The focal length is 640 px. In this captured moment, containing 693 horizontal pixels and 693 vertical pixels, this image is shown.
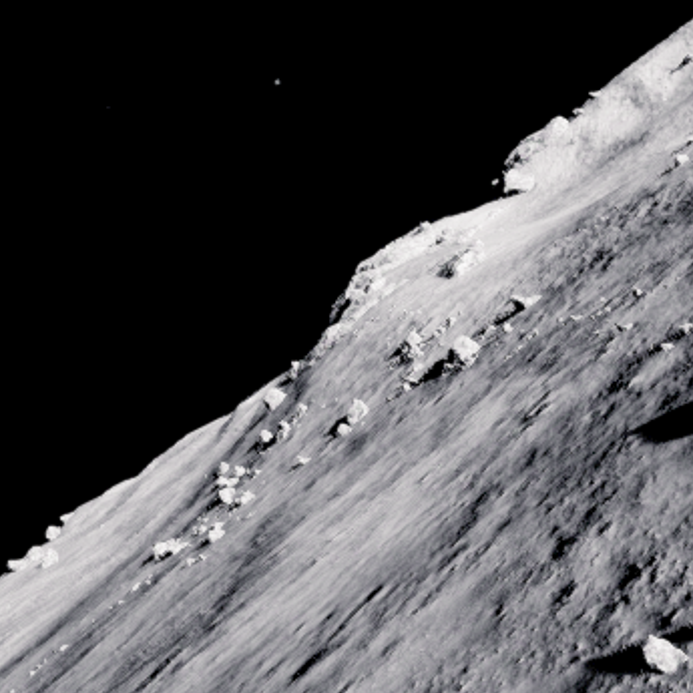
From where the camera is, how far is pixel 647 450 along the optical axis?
44.4ft

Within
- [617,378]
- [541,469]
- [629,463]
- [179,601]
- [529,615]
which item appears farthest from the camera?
[179,601]

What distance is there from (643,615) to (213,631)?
50.1ft

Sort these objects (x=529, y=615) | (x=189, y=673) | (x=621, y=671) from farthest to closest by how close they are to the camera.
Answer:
(x=189, y=673) > (x=529, y=615) > (x=621, y=671)

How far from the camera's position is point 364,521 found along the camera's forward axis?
2192 cm

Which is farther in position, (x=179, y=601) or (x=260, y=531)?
(x=260, y=531)

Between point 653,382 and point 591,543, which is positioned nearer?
point 591,543

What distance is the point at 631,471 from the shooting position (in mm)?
13069

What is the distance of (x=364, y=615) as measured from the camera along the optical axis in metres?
14.2

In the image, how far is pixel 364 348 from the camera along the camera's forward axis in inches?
3076

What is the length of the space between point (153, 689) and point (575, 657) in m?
14.4

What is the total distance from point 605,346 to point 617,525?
12761 millimetres

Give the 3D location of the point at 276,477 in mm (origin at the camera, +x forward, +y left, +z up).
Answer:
(49984, 5792, -10135)

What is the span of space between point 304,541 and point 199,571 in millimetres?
11789

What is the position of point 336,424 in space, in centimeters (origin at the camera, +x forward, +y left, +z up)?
(5364, 126, -643)

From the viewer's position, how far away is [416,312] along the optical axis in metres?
78.8

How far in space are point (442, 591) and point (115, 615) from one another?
3183cm

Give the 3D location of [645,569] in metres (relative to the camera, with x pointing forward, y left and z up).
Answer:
(9.62, -3.87, -2.98)

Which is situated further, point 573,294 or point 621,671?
point 573,294

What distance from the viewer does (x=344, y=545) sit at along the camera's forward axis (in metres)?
20.6

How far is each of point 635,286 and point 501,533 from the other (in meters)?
17.7

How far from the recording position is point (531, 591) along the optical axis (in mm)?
10889

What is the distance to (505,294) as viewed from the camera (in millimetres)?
56499
